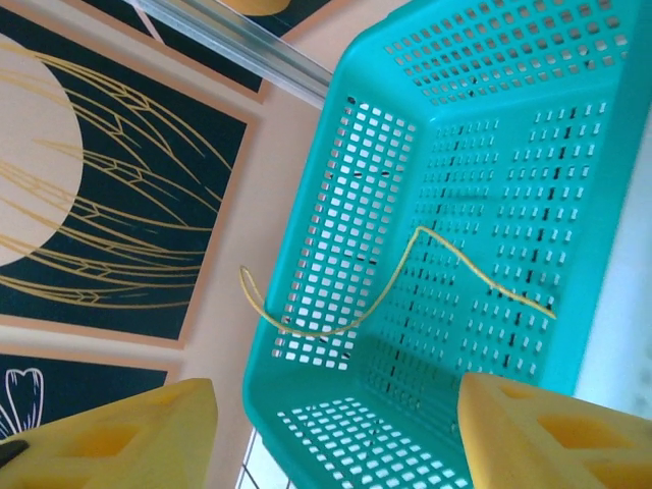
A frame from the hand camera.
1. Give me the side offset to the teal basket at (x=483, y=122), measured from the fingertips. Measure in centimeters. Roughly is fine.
right 13 cm
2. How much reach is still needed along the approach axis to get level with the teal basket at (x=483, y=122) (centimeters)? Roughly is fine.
29 cm
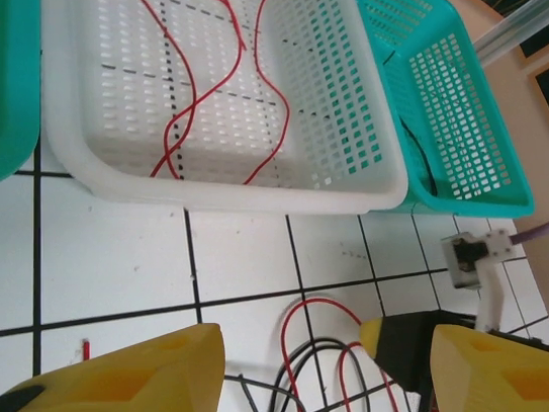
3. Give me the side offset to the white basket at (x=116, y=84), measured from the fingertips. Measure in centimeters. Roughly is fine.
left 17 cm
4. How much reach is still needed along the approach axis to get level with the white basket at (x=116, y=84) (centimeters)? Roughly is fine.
26 cm
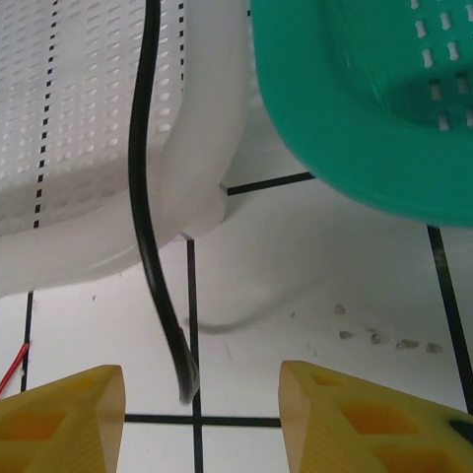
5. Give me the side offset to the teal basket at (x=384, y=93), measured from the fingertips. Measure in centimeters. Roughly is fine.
right 8 cm
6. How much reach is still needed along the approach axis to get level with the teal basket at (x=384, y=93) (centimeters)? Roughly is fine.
10 cm
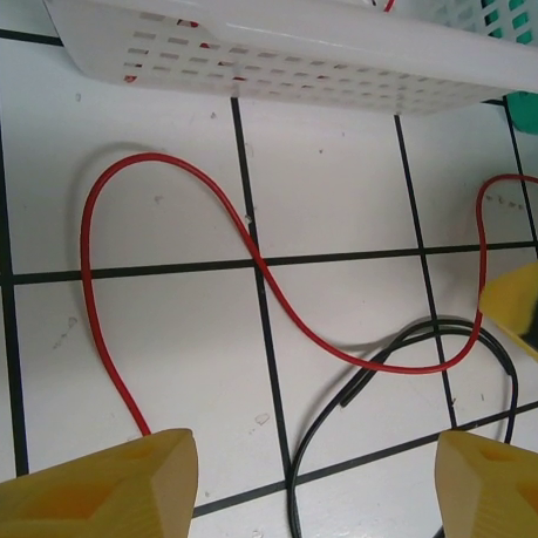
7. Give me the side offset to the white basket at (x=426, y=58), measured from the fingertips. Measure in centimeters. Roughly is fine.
right 3 cm
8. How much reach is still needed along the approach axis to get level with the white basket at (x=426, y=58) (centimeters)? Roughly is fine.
9 cm
